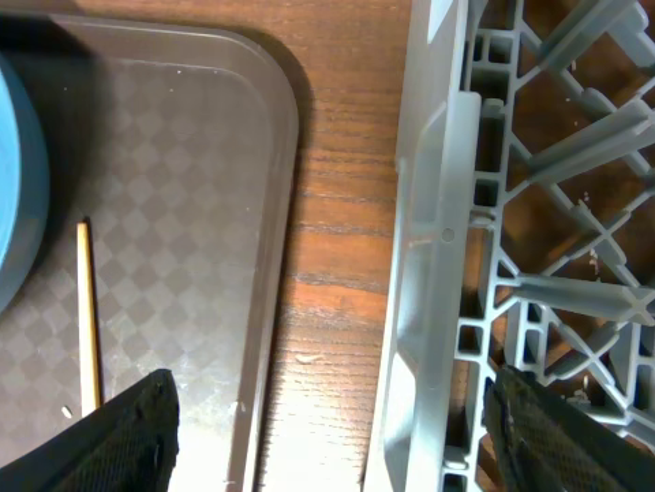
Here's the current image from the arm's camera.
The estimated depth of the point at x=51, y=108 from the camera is 23.1 cm.
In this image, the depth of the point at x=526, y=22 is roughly 21.7 cm.
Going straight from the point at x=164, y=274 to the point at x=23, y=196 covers 7.0 cm.
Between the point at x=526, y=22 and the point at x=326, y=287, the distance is 16.4 cm.
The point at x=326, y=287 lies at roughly 22.2 cm from the camera.
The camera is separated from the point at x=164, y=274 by 22.5 cm.
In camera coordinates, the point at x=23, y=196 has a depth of 18.3 cm.
